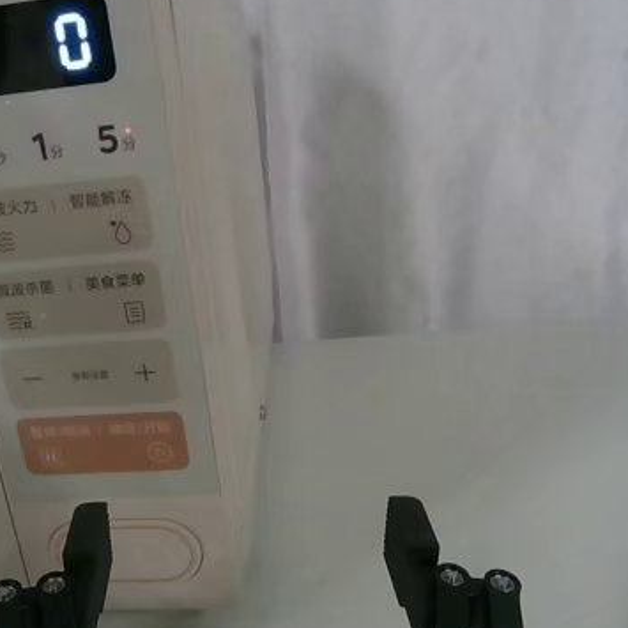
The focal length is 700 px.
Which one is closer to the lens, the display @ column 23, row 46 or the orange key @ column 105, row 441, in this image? The display.
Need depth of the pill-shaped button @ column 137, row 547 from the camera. ~0.252 m.
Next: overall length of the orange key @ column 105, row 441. ~0.058 m.
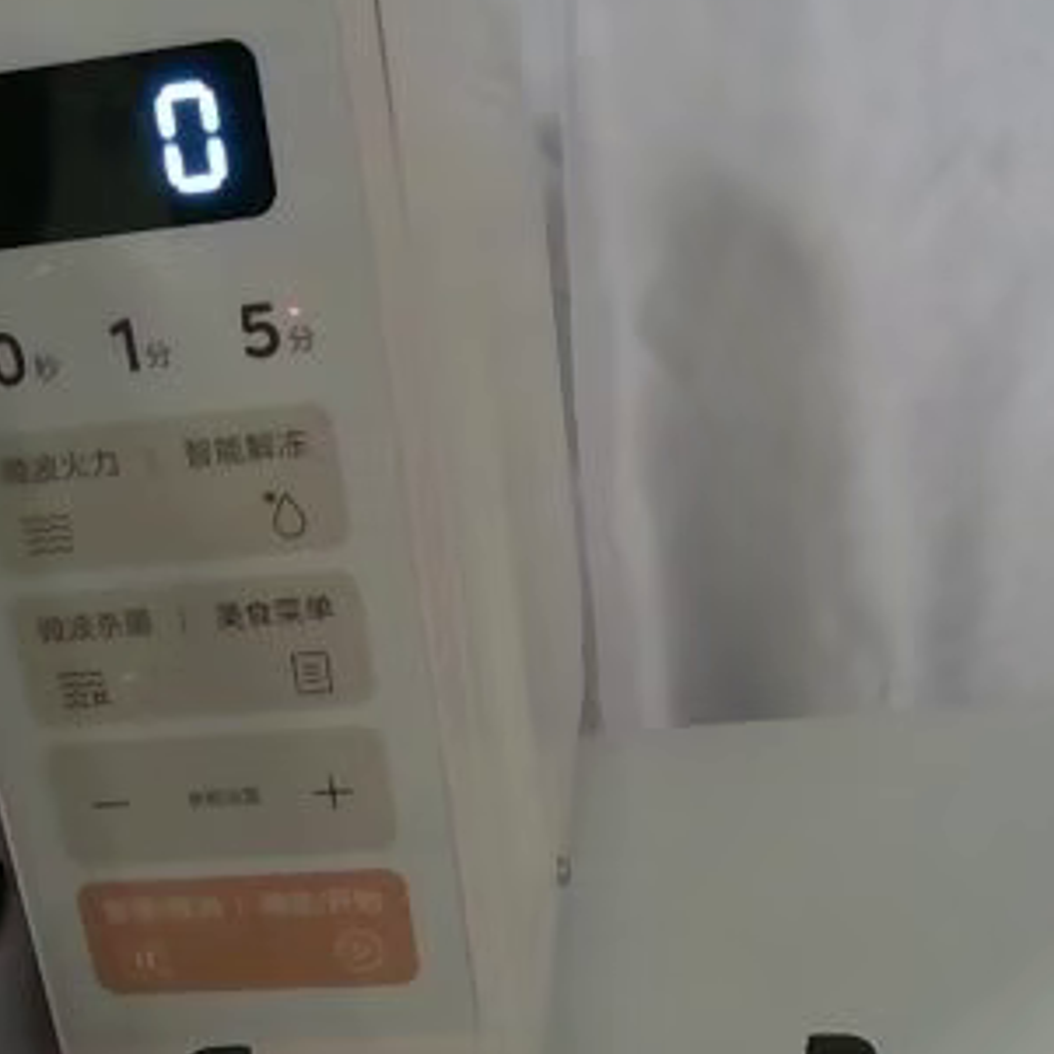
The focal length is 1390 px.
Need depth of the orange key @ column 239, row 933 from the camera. ~0.238 m.
